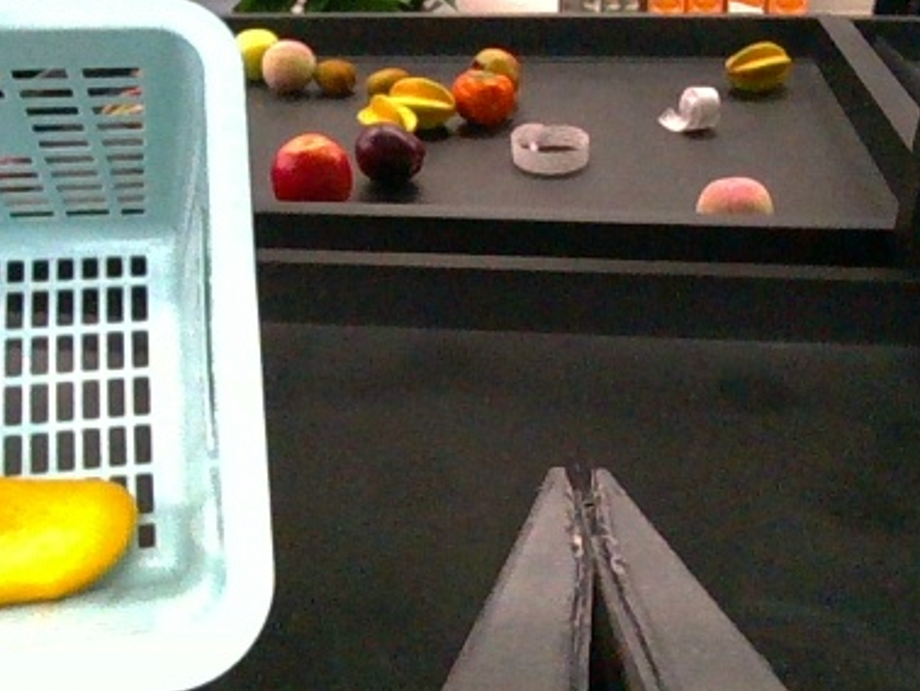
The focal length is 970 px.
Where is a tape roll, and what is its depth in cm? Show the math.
Position in the image: (548, 144)
Endpoints: (512, 152), (587, 152)
Size in the image = 587 - 512 = 75 px
Real size ≈ 9.5 cm
Depth = focal length * real size / size in the image = 970 * 9.5 / 75 = 122.9 cm
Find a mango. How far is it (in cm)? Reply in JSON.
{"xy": [1, 543], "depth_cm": 45.0}
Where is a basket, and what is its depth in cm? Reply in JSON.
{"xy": [222, 288], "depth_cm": 38.3}
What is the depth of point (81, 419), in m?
0.53
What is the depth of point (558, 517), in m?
0.09
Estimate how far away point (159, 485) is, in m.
0.52
